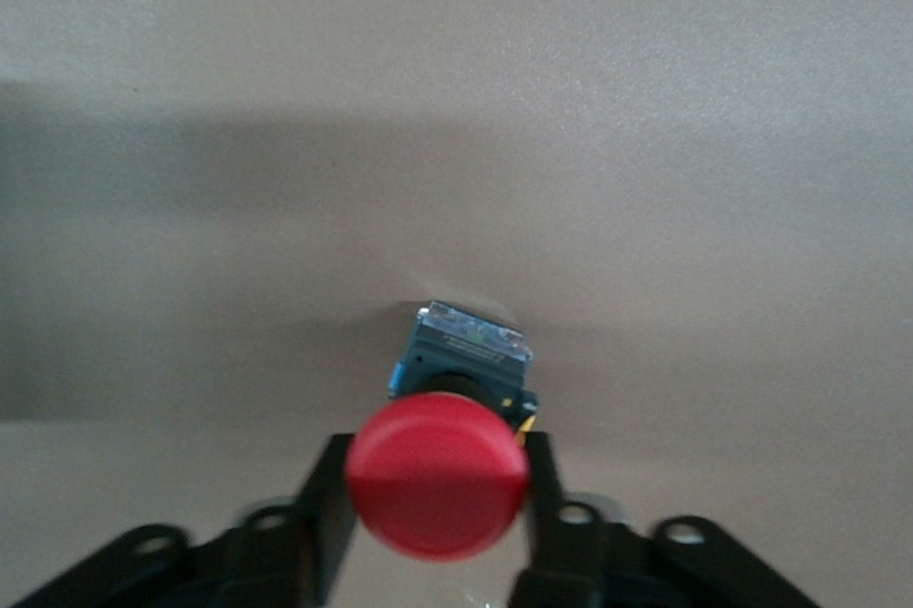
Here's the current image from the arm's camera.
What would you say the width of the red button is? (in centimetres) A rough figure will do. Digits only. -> 4
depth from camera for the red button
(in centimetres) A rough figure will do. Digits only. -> 13
